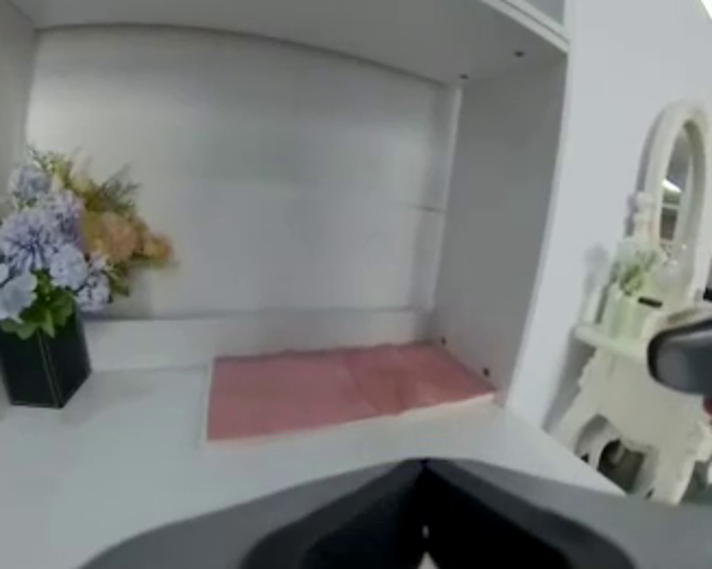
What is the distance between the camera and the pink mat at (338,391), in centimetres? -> It's roughly 43.3 centimetres from the lens.
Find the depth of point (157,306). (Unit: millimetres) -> Point (157,306) sits about 468 millimetres away.
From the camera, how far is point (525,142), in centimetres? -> That's 39.2 centimetres.
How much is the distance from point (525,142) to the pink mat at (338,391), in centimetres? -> They're about 42.6 centimetres apart.
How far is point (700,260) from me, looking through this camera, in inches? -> The depth is 43.1 inches.
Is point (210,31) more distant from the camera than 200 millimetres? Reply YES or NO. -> YES
